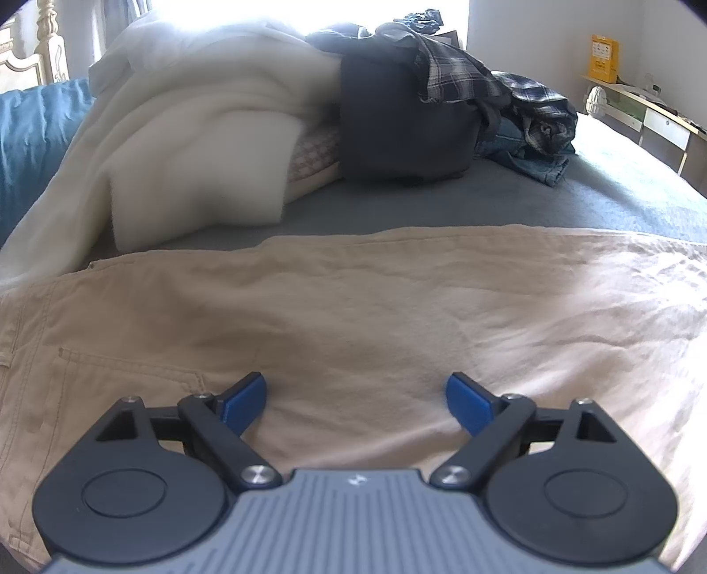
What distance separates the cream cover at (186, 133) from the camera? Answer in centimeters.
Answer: 21.4 centimeters.
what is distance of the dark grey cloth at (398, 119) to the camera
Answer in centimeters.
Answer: 24.5 centimeters.
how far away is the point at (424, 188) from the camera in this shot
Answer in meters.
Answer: 0.280 meters.
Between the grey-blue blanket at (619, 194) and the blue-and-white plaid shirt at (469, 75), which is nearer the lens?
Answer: The blue-and-white plaid shirt.
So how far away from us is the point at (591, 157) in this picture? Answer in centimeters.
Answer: 40.5 centimeters.
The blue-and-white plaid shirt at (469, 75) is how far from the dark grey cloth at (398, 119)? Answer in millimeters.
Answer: 93 millimeters.
